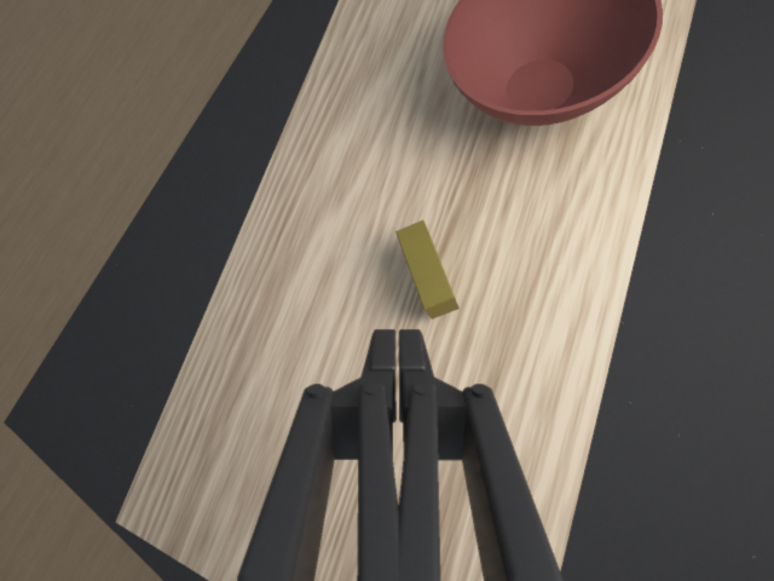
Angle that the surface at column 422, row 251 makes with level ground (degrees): 0
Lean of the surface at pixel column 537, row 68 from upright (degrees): 90
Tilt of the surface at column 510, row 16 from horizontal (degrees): 51
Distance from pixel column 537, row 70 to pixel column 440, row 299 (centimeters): 23
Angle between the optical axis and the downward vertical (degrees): 22
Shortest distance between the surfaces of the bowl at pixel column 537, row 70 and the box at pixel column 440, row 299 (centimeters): 9
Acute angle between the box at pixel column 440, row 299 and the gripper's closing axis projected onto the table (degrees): 72
